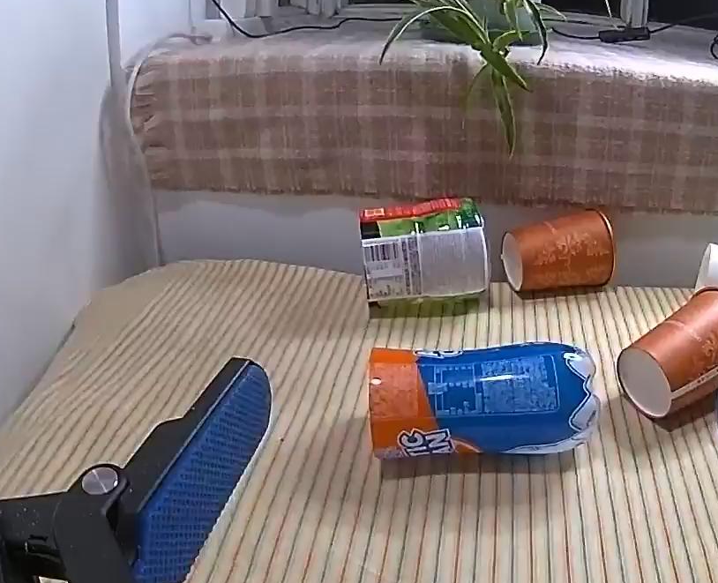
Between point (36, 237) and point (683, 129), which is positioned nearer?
point (683, 129)

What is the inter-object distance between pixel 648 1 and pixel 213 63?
97.6cm

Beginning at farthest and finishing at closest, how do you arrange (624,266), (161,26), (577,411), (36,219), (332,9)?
(332,9) → (161,26) → (624,266) → (36,219) → (577,411)

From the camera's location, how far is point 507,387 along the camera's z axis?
0.272 m

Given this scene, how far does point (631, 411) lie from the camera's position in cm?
31.7

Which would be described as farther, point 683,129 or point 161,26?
point 161,26

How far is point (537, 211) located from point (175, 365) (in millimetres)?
335

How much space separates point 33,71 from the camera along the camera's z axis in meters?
0.383

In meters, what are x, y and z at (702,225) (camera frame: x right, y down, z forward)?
(0.322, -0.056, 0.437)

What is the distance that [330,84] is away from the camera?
0.449 m

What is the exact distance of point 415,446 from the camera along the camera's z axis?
11.13 inches

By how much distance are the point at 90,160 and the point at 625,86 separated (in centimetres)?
50.8

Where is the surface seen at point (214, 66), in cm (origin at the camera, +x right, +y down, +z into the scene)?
(-14.3, -20.1, 46.5)

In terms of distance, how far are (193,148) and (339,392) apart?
293 mm

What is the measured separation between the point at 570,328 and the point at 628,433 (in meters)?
0.119

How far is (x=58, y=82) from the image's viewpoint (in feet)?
1.374

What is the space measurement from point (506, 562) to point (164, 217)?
0.472m

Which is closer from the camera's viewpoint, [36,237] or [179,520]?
[179,520]

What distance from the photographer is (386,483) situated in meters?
0.295

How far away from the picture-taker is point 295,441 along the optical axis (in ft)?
1.062

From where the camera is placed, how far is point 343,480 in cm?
29.8

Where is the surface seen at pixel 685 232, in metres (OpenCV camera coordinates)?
(0.306, -0.050, 0.444)

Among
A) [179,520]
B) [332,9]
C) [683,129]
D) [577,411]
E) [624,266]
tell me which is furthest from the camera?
[332,9]
